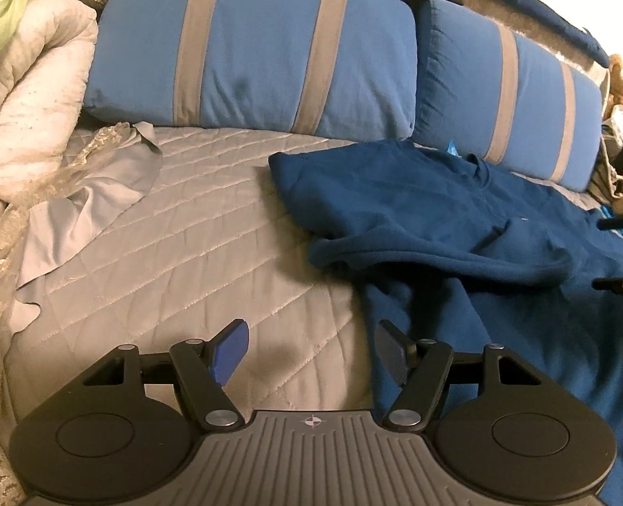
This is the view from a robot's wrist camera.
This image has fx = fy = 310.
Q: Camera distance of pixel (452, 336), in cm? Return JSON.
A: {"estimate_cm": 18.2}
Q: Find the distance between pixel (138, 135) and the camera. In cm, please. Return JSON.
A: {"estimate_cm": 37.9}
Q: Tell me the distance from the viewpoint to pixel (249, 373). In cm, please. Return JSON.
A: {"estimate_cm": 17.5}
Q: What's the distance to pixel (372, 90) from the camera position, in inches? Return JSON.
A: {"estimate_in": 17.3}
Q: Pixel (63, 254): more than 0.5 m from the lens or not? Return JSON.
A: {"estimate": false}
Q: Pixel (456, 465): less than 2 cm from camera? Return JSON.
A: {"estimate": false}
